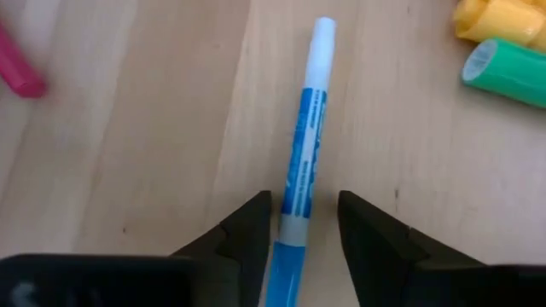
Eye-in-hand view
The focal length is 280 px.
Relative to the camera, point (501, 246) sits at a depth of four inches.
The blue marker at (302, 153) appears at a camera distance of four inches.
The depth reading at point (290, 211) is four inches.
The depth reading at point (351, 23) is five inches.
